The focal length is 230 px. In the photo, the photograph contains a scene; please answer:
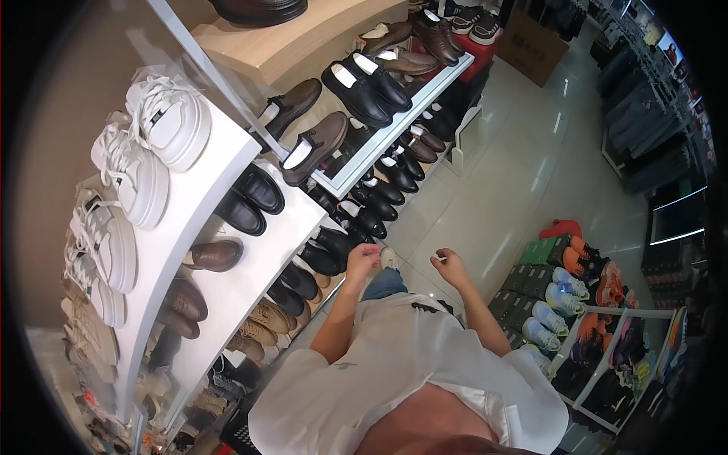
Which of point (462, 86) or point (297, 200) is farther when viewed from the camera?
point (462, 86)

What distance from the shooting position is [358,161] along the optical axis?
2.220 ft

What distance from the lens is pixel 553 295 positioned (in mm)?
831

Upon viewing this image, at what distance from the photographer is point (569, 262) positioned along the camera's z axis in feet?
2.79

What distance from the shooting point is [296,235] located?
64.7 centimetres

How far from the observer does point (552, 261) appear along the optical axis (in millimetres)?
945

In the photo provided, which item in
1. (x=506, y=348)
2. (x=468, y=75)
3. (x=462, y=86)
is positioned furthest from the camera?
(x=462, y=86)

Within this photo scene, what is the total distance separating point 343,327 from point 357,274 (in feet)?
0.41

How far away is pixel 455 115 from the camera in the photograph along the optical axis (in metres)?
1.20

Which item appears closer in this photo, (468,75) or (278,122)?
(278,122)

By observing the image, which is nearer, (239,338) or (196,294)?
(196,294)

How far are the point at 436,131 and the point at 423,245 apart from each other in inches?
28.33

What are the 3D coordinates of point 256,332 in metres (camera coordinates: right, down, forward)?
(-0.483, 0.470, 0.864)

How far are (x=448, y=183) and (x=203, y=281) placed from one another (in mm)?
1511

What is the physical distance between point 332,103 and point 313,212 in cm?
57.4

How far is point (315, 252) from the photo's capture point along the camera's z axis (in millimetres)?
919

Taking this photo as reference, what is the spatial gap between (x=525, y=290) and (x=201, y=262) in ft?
4.89

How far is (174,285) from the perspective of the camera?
0.56 m

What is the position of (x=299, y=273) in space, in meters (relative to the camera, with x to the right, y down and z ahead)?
(-0.282, 0.206, 0.950)

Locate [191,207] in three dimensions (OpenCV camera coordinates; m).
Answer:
(-0.226, -0.023, 0.240)

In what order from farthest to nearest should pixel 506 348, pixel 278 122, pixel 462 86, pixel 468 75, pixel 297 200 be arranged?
pixel 462 86, pixel 468 75, pixel 297 200, pixel 278 122, pixel 506 348

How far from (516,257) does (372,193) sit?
3.486 ft

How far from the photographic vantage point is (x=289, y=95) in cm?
54.4
